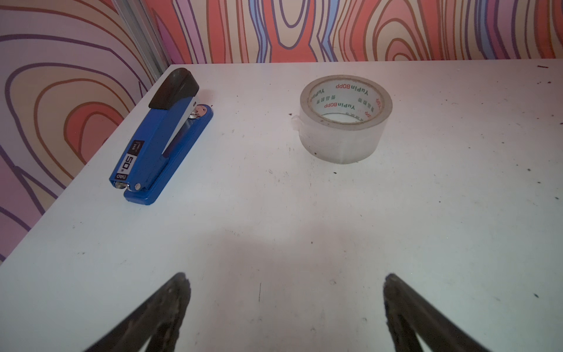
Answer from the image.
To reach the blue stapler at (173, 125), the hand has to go left.
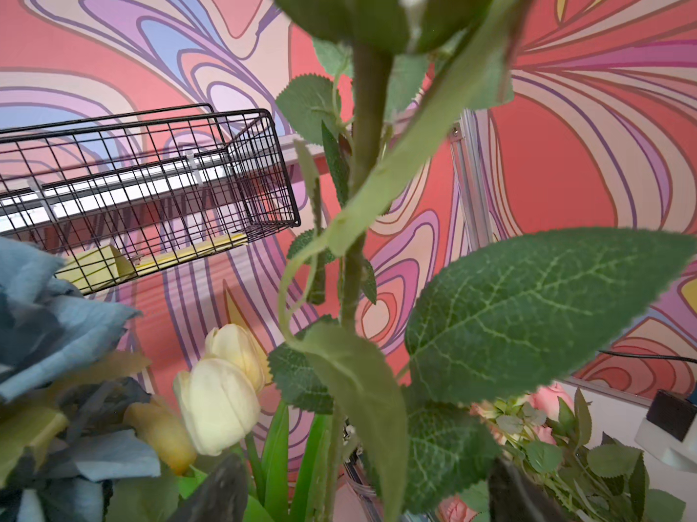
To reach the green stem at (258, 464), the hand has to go left.
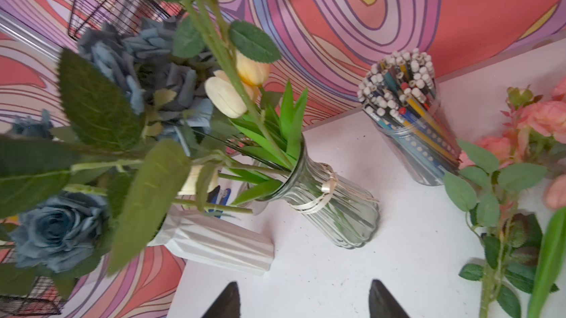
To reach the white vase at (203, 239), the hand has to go left.
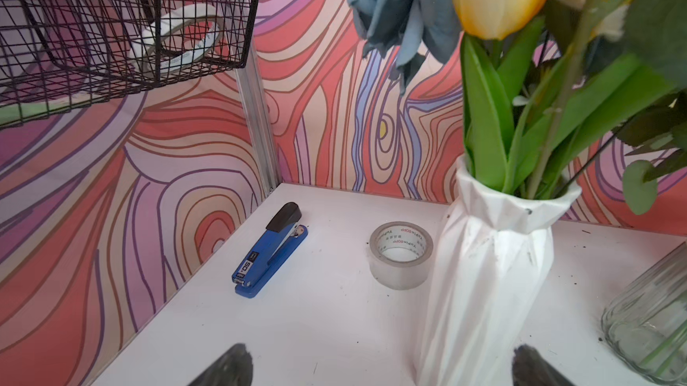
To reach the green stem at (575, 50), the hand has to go right.
